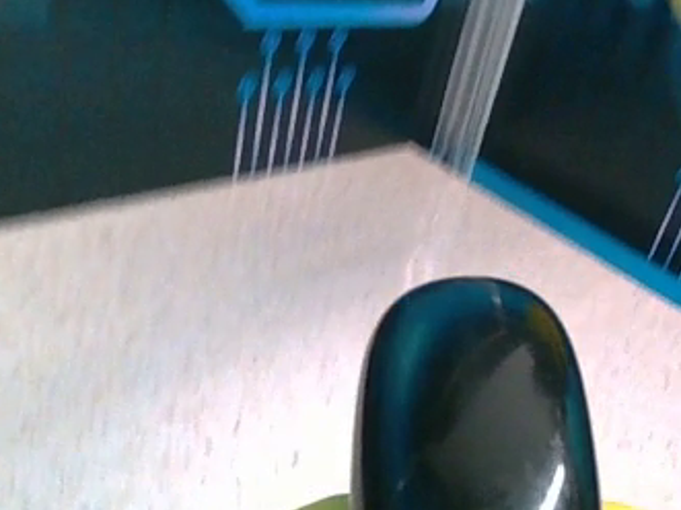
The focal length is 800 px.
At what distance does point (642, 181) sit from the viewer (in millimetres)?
748

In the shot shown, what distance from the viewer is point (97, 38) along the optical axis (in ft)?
1.893

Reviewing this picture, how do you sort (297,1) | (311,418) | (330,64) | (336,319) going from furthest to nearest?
(330,64)
(297,1)
(336,319)
(311,418)

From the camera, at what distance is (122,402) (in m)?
0.469

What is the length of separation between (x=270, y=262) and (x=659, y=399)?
30.6 centimetres

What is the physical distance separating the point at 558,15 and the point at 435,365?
0.785 m

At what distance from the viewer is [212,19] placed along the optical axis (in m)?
0.628

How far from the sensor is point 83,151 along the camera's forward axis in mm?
613

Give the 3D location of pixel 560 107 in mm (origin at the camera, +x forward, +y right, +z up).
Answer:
(801, 226, 152)

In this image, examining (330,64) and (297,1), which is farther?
(330,64)

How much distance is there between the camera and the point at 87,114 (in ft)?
1.971

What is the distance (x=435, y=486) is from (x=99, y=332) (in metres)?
0.482

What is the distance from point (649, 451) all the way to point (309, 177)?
39.5 centimetres

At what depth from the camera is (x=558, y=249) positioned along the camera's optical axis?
72.7cm

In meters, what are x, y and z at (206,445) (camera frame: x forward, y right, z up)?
(0.451, -0.071, -0.103)

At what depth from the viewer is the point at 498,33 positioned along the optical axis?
2.676ft

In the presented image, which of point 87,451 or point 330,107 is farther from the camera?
point 330,107

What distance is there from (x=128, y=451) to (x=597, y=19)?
1.891ft

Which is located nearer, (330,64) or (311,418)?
(311,418)

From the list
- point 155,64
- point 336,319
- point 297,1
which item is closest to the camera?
point 336,319

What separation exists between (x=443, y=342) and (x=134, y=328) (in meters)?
0.482

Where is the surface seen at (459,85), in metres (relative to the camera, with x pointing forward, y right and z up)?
(0.854, 0.129, 0.183)

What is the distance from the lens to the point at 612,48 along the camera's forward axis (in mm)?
742
